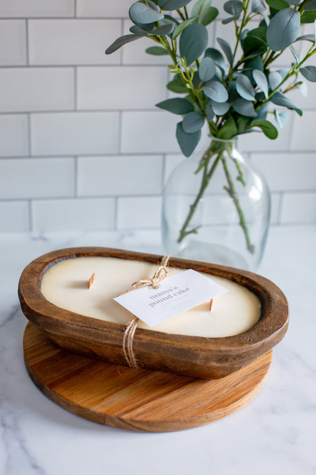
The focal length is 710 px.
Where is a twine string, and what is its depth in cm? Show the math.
Position in the image: (135, 319)
Opposite edges: (127, 362), (166, 255)
Size in pixels = √((166 − 127)² + (362 − 255)²) = 114 px
True size ≈ 10.9 cm
Depth = focal length × true size ÷ size in pixels = 710 × 10.9 ÷ 114 = 67.9 cm
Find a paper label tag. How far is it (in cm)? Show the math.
Position in the image: (171, 296)
Opposite edges: (125, 308), (223, 287)
Size in pixels = √((223 − 125)² + (308 − 287)²) = 100 px
True size ≈ 10.1 cm
Depth = focal length × true size ÷ size in pixels = 710 × 10.1 ÷ 100 = 71.7 cm
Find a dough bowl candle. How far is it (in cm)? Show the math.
Position in the image: (163, 340)
Opposite edges: (18, 290), (284, 333)
Size in pixels = √((284 − 18)² + (333 − 290)²) = 269 px
True size ≈ 26.3 cm
Depth = focal length × true size ÷ size in pixels = 710 × 26.3 ÷ 269 = 69.4 cm
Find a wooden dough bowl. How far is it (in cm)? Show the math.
Position in the image: (151, 340)
Opposite edges: (21, 304), (281, 338)
Size in pixels = √((281 − 21)² + (338 − 304)²) = 262 px
True size ≈ 24.8 cm
Depth = focal length × true size ÷ size in pixels = 710 × 24.8 ÷ 262 = 67.2 cm
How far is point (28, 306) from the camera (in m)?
0.69
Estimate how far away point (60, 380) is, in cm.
69.8
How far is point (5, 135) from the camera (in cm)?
100.5
